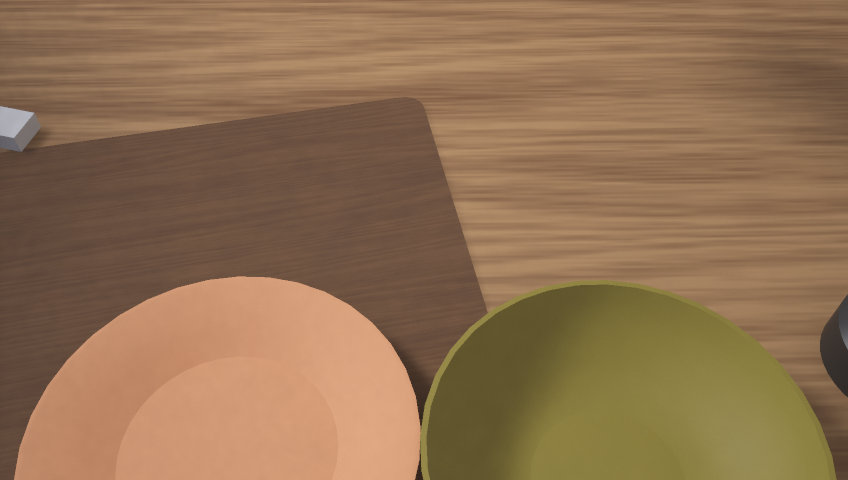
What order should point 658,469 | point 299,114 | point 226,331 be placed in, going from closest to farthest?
point 658,469, point 226,331, point 299,114

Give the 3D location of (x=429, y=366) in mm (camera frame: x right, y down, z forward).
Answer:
(3, 72, 468)

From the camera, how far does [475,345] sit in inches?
16.97

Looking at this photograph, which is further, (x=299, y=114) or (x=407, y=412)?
(x=299, y=114)

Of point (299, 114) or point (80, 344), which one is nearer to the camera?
point (80, 344)

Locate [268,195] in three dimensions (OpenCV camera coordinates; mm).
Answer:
(-104, -30, 548)

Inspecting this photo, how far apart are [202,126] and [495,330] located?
28.0 centimetres

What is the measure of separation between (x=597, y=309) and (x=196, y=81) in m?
0.354

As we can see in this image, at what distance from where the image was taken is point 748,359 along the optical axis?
0.427 metres

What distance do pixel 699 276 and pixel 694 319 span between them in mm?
77

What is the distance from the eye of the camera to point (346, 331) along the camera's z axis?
1.513ft

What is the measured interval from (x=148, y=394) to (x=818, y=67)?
53.9 centimetres

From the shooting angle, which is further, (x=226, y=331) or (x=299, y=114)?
(x=299, y=114)

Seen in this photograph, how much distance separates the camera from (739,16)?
0.675m

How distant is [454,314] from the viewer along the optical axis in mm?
490

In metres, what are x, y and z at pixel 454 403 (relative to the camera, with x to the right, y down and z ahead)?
(0.016, 0.084, 0.420)

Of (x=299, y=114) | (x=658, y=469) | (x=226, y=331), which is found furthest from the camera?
(x=299, y=114)

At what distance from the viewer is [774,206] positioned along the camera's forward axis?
546 millimetres

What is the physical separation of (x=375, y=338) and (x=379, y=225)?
0.101m

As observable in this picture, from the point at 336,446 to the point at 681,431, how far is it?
0.184 m

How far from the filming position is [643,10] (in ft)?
2.228

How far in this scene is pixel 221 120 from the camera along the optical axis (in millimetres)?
595

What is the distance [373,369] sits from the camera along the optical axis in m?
0.447
